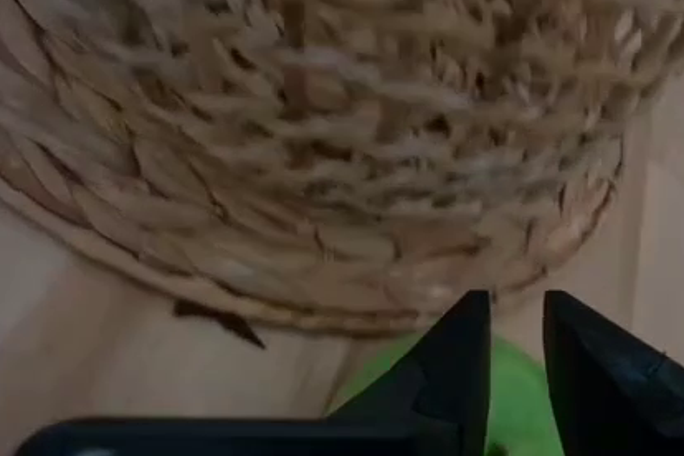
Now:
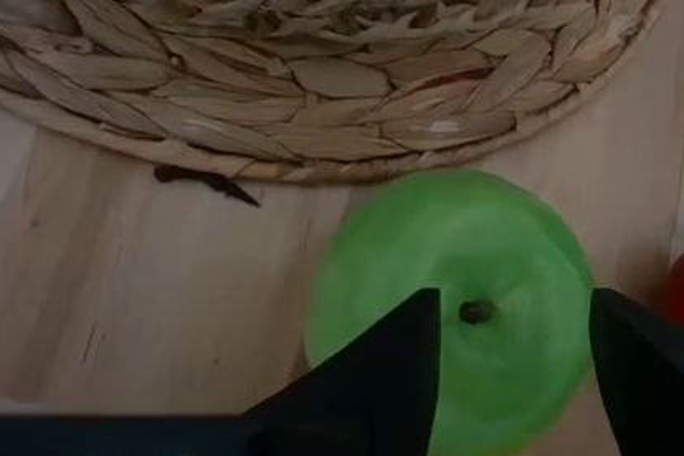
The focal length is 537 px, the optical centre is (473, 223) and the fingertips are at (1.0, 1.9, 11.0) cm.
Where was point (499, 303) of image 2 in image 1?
[511, 453]
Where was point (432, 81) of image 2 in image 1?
[431, 253]
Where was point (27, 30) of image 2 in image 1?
[93, 168]
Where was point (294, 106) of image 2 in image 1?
[314, 261]
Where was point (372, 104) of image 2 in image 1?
[380, 267]
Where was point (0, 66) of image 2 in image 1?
[63, 197]
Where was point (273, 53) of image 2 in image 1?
[303, 213]
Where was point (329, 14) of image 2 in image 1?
[377, 190]
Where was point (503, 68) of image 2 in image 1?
[488, 248]
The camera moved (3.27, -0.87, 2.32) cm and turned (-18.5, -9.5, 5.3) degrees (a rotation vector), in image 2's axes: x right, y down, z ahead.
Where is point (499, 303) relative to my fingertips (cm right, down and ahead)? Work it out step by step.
Match in image 1: (511, 453)
Lens distortion: small
With the camera's turn undone = (511, 453) rotated by (18.5, 9.5, -5.3) degrees = (609, 262)
Disparity in x = 609 - 499 = 110 px
Pixels from centre = 609 - 473 = 136 px
Depth = (focal length * move right - pixels from centre * move ahead) / disparity = (537 * 3.27 - 136 * 2.32) / 110 = (1755.99 - 315.52) / 110 = 1440.47 / 110 = 13.1 cm
Right of the camera = (x - centre x) * depth / focal length = (499 - 473) * 13.1 / 537 = 0.6 cm
Down from the camera = (y - centre y) * depth / focal length = (303 - 223) * 13.1 / 537 = 2.0 cm
Offset = (right, down, depth) - fingertips = (0.6, 2.0, 13.1) - (1.0, 1.9, 11.0) = (-0.4, 0.1, 2.1) cm
Between the fingers? no
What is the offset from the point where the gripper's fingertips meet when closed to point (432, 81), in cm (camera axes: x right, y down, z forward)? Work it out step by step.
Match in image 1: (431, 253)
Lens distortion: small
With the camera's turn undone = (431, 253) rotated by (18.5, 9.5, -5.3) degrees = (516, 76)
Disparity in x = 516 - 432 = 84 px
Pixels from centre = 516 - 473 = 43 px
Depth = (focal length * move right - pixels from centre * move ahead) / disparity = (537 * 3.27 - 43 * 2.32) / 84 = (1755.99 - 99.76) / 84 = 1656.23 / 84 = 19.7 cm
Right of the camera = (x - centre x) * depth / focal length = (432 - 473) * 19.7 / 537 = -1.5 cm
Down from the camera = (y - centre y) * depth / focal length = (81 - 223) * 19.7 / 537 = -5.2 cm
Offset = (right, down, depth) - fingertips = (-1.5, -5.2, 19.7) - (1.0, 1.9, 11.0) = (-2.5, -7.1, 8.7) cm
Between the fingers? no
